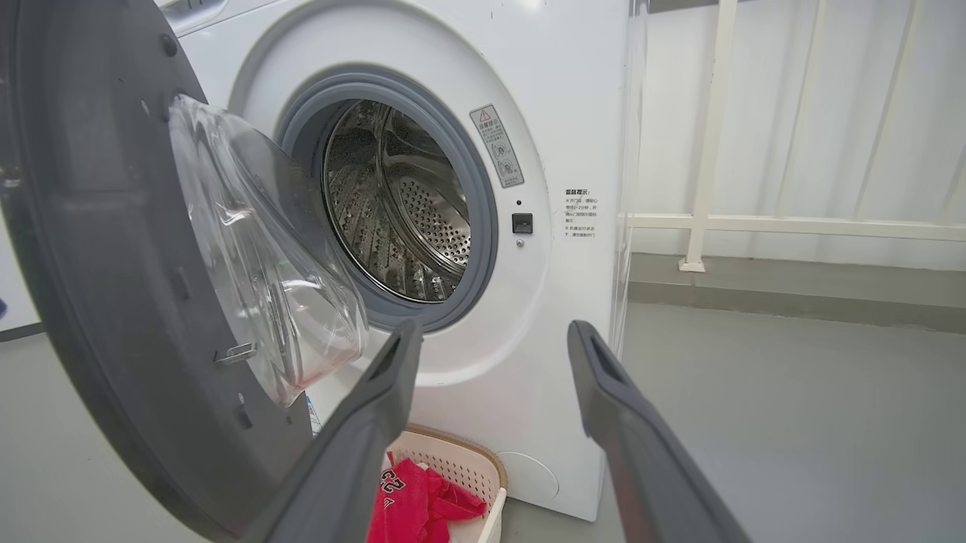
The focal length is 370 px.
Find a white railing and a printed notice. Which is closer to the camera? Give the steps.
White railing: pixel (850, 228), depth: about 100.4 cm
Printed notice: pixel (578, 198), depth: about 35.0 cm
Depths: 35.0 < 100.4
Answer: printed notice
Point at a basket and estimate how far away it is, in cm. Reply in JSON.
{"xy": [464, 462], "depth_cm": 56.9}
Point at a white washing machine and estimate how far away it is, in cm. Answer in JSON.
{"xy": [464, 93], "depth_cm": 36.6}
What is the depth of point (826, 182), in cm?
104.0
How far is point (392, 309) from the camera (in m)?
0.57
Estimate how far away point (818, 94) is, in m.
0.97
